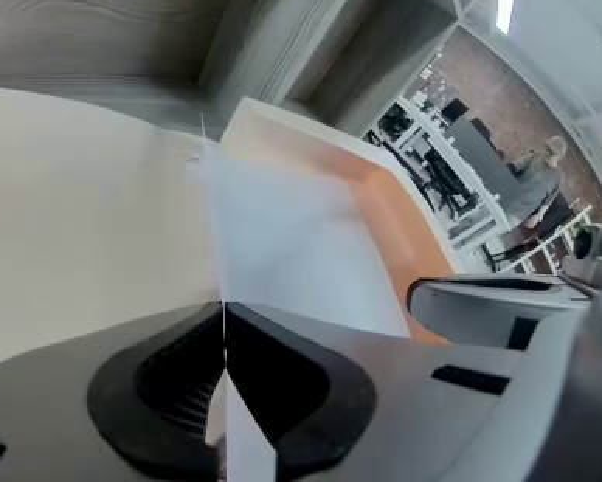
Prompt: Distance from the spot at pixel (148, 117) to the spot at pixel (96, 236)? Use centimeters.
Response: 12.9

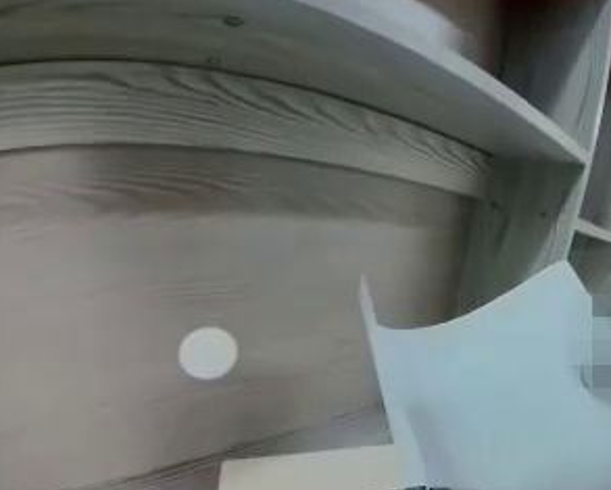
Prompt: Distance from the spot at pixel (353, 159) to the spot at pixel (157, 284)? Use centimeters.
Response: 18.7

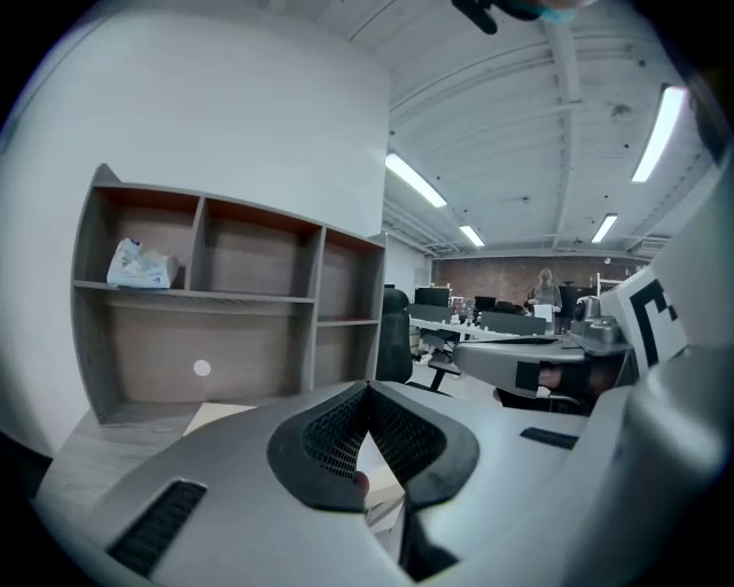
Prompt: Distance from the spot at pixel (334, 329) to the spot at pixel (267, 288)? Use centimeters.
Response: 29.0

